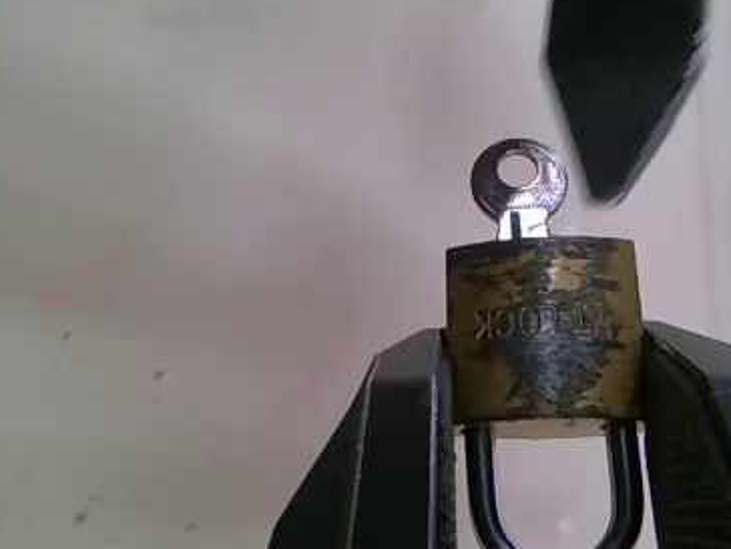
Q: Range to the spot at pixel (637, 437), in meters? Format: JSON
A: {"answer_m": 0.089}
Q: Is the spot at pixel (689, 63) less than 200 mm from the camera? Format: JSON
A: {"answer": true}
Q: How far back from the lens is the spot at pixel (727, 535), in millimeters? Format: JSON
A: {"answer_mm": 62}
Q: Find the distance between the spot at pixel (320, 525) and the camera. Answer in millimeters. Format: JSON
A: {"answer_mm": 65}
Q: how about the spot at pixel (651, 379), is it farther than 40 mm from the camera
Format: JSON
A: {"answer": true}
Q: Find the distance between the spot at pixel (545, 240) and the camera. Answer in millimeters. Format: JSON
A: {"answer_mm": 92}
